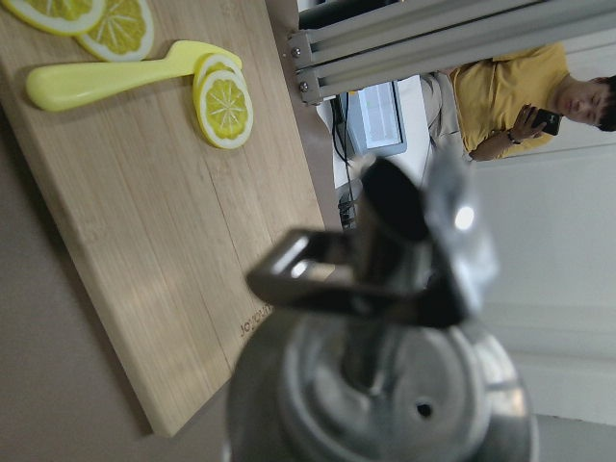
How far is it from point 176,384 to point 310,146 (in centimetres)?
26.3

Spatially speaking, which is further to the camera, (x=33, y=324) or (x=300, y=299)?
(x=33, y=324)

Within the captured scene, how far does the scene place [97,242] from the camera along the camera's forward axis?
0.252 meters

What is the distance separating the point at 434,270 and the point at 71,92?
0.209 m

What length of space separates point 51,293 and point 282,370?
6.09 inches

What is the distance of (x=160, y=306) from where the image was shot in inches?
11.21

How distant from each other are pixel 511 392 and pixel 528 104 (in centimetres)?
190.0

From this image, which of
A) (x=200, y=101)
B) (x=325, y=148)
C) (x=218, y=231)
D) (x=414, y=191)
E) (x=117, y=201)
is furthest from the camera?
(x=325, y=148)

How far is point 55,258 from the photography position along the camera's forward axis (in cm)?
24.8

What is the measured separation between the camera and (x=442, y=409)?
152mm

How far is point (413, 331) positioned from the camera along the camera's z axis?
0.539 ft

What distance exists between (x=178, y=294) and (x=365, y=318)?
18.2 cm

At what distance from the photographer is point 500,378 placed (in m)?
0.159

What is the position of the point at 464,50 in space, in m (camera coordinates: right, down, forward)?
(0.128, -0.148, 0.368)

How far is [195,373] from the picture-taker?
306mm

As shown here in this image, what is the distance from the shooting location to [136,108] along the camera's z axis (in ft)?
0.904

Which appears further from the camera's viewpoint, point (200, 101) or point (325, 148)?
point (325, 148)

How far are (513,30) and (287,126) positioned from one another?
199mm

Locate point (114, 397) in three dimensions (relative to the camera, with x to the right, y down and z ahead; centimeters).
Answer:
(-12.0, 10.3, 27.3)

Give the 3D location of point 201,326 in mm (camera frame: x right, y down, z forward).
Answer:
(-75, 68, 312)

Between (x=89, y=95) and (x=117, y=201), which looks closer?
(x=89, y=95)

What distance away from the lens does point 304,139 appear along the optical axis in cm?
44.5

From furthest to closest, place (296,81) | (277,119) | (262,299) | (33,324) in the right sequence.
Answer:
(296,81) > (277,119) > (33,324) > (262,299)
